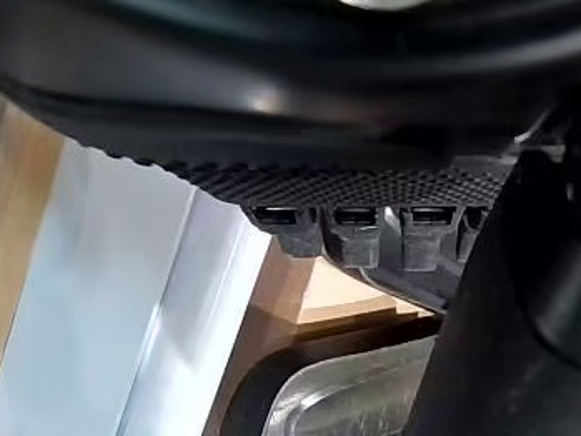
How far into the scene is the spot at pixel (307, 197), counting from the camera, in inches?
approximately 3.6 inches
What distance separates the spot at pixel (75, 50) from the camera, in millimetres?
approximately 60 millimetres
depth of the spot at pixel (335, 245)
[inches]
approximately 5.5 inches
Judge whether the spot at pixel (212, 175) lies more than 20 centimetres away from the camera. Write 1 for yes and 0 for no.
0
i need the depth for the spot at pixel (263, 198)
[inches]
approximately 3.7 inches
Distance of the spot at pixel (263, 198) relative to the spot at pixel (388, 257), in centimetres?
approximately 5.5 centimetres
